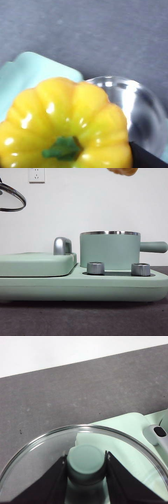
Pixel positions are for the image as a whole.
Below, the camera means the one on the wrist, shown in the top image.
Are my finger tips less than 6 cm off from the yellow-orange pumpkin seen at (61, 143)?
Yes

